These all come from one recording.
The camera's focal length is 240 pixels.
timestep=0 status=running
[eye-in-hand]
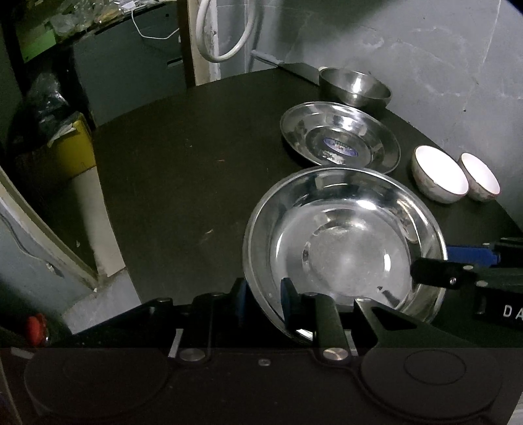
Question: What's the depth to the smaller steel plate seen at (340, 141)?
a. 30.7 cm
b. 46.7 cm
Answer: a

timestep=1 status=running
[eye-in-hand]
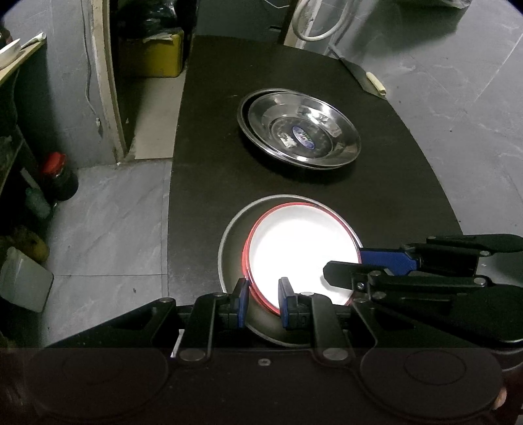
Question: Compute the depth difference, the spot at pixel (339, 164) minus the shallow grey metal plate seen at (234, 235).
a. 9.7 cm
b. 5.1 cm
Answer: a

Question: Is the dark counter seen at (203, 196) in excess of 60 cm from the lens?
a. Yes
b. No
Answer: b

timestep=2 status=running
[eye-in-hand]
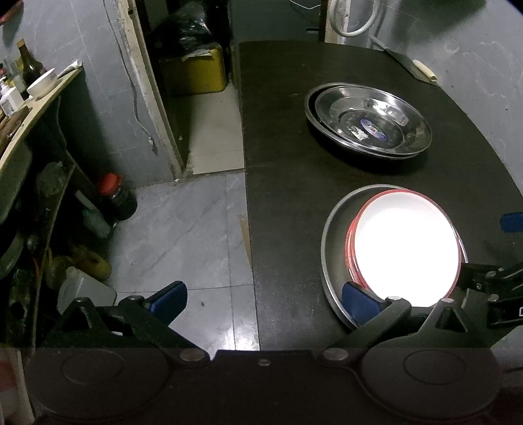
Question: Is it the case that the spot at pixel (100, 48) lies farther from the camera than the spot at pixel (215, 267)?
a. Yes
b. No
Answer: b

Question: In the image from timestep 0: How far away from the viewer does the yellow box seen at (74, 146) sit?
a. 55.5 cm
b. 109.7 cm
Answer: b

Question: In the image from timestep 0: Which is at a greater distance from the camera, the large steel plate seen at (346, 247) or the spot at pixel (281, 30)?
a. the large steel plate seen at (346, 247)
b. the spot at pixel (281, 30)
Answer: b

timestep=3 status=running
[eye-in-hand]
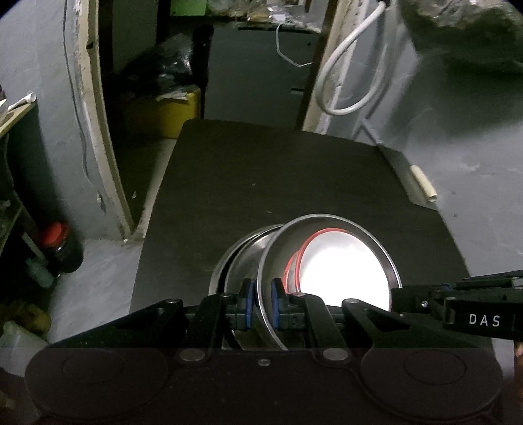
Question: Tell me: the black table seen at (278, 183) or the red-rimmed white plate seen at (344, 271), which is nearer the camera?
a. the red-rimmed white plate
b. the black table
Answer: a

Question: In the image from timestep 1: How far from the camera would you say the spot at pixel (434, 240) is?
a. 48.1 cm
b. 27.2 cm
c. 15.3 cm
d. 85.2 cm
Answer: c

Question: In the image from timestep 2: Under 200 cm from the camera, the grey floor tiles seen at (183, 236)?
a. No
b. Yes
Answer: b

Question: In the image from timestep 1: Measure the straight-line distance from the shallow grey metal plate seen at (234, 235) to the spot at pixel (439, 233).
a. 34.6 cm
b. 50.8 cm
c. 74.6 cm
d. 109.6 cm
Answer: a

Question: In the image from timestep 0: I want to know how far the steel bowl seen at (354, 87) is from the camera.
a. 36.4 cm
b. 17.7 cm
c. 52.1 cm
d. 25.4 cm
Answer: a

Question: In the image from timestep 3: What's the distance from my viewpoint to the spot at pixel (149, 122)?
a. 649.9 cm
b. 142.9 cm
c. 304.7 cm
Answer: b

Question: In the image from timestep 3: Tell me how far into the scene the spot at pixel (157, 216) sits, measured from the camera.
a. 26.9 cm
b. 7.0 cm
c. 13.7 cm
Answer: a

